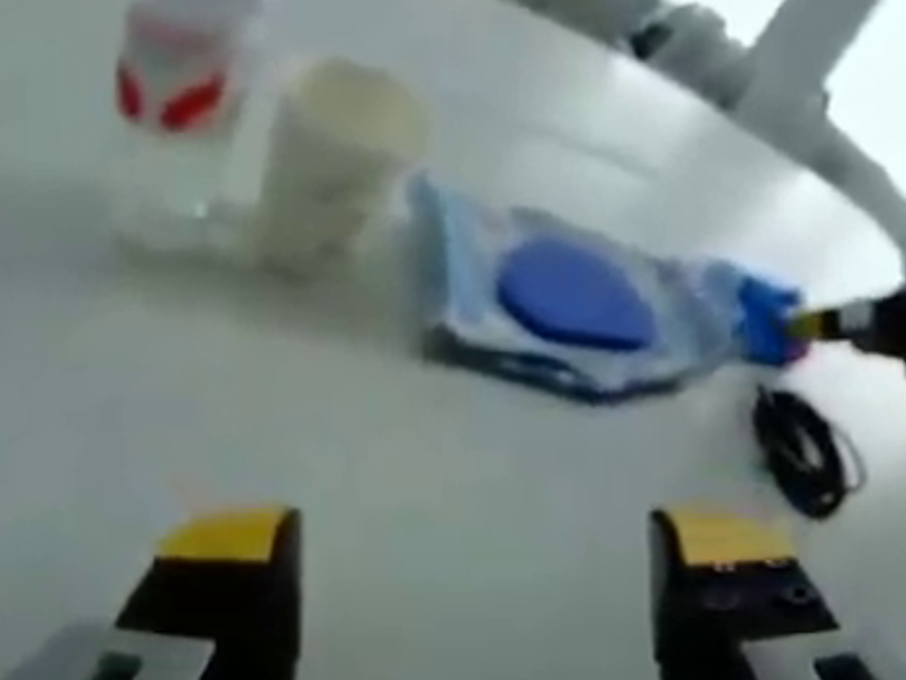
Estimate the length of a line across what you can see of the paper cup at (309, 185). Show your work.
Actual size ≈ 10.0 cm
Edges: (258, 255), (389, 76)
Apparent size = √((389 − 258)² + (255 − 76)²) = 222 px
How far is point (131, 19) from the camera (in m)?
0.146
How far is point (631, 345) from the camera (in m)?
0.305
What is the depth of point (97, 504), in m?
0.134
